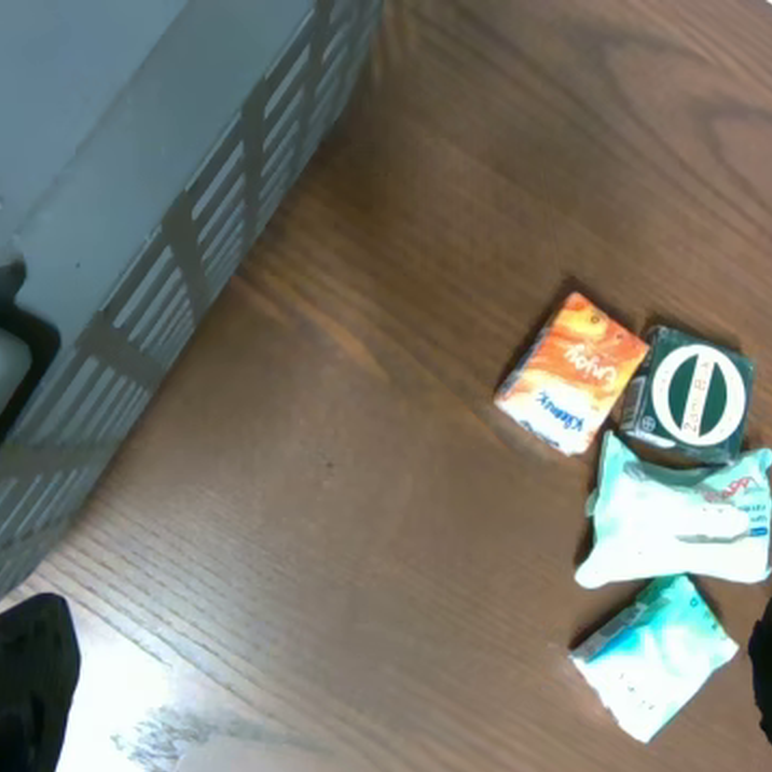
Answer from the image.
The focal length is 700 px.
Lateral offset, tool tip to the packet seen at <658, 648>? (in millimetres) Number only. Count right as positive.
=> 128
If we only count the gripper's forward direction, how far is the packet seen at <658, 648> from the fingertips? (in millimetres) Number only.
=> 192
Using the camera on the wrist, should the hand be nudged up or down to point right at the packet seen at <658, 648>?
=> down
